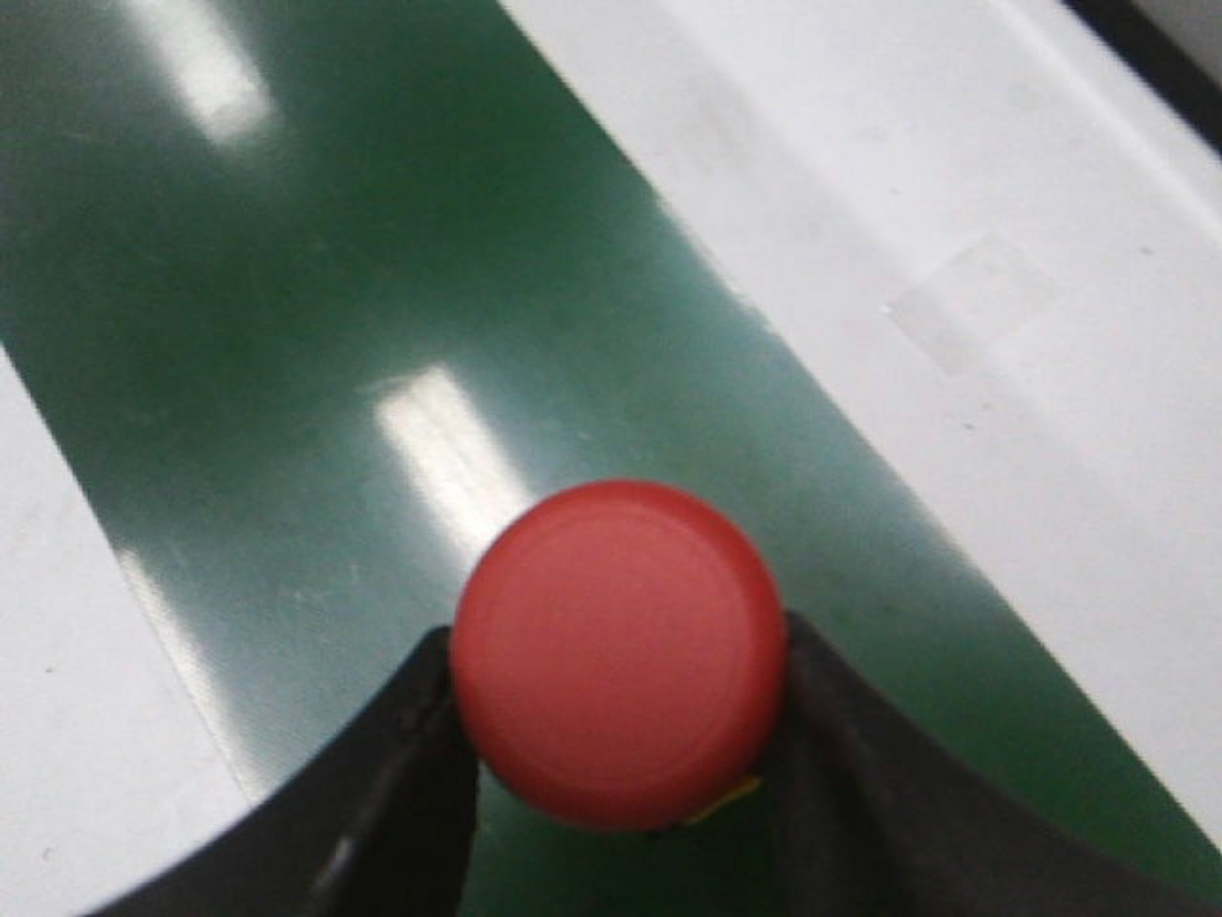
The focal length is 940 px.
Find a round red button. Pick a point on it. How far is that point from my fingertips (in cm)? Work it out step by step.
Where the fingertips would meet: pixel (629, 694), depth ≈ 11.7 cm
Round red button: pixel (617, 644), depth ≈ 10.4 cm
Ahead = object depth - fingertip depth = 10.4 - 11.7 = -1.3 cm
Right of the fingertips ≈ -0.2 cm
Down from the fingertips ≈ -0.9 cm
Total distance = √(ahead² + right² + down²) = √((-1.3)² + (-0.2)² + (-0.9)²) = 1.6 cm
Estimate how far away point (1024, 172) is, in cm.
30.6
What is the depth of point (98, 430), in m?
0.22
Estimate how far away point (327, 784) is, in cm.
7.9
